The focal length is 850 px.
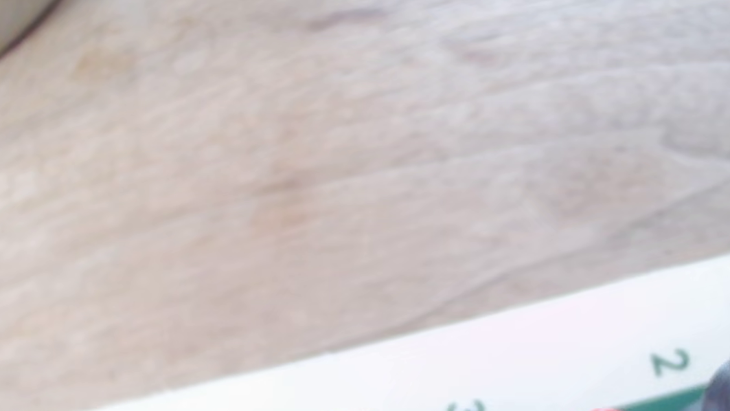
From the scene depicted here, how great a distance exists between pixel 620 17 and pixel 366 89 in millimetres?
62

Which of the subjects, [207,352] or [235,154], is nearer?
[207,352]

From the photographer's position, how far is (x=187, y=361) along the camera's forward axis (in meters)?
0.164

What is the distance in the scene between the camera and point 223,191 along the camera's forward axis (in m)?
0.185

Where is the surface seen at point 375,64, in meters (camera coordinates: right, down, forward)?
(0.002, -0.033, 0.196)

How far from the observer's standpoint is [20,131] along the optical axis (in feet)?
0.705

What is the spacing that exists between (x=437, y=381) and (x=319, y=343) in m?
0.025

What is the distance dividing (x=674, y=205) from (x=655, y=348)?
1.24 inches

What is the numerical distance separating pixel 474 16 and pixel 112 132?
3.72 inches

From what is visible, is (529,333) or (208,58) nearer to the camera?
(529,333)

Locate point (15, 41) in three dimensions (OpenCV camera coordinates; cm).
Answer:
(-11.6, -5.4, 24.1)

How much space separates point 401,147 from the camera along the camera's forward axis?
18.1 centimetres

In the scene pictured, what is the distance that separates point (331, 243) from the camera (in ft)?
0.562

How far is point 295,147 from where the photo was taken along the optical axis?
0.187 metres

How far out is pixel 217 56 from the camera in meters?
0.210

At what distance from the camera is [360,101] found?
0.625 ft

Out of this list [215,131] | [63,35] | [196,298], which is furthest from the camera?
[63,35]

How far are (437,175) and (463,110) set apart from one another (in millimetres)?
18

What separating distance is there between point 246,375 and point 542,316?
57mm

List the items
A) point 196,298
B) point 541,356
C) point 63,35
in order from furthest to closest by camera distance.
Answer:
point 63,35 > point 196,298 > point 541,356

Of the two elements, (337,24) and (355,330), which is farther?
(337,24)

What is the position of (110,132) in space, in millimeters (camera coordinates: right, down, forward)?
(-66, -19, 205)

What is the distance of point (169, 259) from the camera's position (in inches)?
7.01
